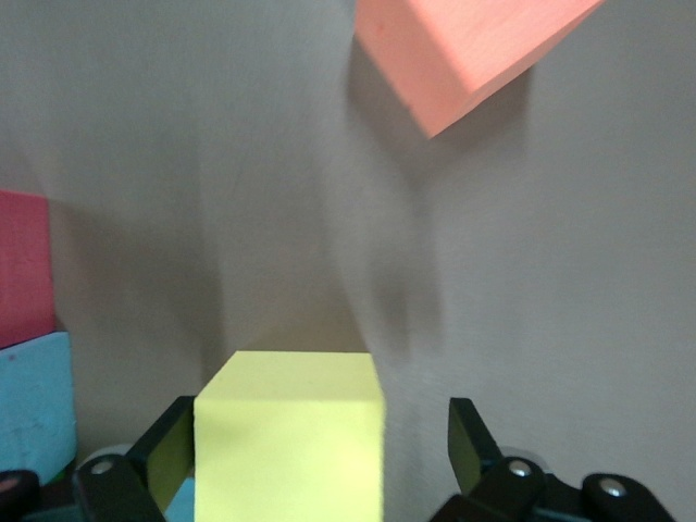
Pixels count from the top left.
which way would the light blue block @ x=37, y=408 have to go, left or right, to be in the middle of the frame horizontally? Right.
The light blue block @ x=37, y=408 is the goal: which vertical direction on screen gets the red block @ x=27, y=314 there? Down.
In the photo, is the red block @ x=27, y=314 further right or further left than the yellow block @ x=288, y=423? Left.
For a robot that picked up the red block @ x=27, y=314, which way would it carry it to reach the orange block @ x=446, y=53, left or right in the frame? Right.
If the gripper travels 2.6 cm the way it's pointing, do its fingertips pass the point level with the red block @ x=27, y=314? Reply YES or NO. YES.
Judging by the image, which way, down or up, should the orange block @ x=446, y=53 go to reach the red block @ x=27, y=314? Down.
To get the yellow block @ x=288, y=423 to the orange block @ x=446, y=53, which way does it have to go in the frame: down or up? Up.
